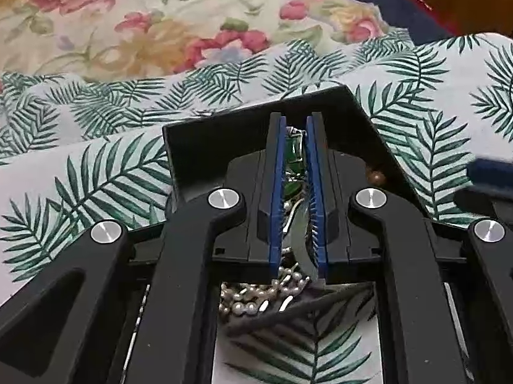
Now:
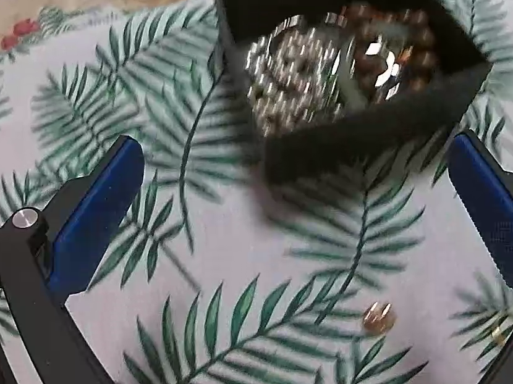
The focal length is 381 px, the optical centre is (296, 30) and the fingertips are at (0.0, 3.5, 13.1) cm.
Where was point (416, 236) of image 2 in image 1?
[362, 377]
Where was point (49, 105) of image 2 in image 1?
[17, 237]
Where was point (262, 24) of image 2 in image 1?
[214, 168]
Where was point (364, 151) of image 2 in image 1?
[315, 308]
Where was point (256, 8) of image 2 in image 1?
[210, 156]
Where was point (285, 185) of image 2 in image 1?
[243, 336]
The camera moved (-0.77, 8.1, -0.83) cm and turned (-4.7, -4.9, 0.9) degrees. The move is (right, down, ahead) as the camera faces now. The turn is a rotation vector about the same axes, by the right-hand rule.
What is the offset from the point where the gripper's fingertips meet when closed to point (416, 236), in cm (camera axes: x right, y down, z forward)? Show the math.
In image 1: (362, 377)
Lens distortion: too large to triangulate
Depth by eye ≈ 16.9 cm
Right of the camera ≈ 6.2 cm
Down from the camera ≈ 10.7 cm
Offset = (right, down, depth) − fingertips = (6.2, 10.7, 16.9) − (0.0, 3.5, 13.1) = (6.2, 7.2, 3.8) cm
If I closed now, would that point be between the fingertips? no
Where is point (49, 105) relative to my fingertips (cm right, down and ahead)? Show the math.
In image 1: (17, 237)
Lens distortion: too large to triangulate
Depth by eye ≈ 21.8 cm
Right of the camera ≈ -17.0 cm
Down from the camera ≈ 5.2 cm
Offset = (right, down, depth) − fingertips = (-17.0, 5.2, 21.8) − (0.0, 3.5, 13.1) = (-17.0, 1.7, 8.7) cm
If I closed now, would that point be between the fingertips? no
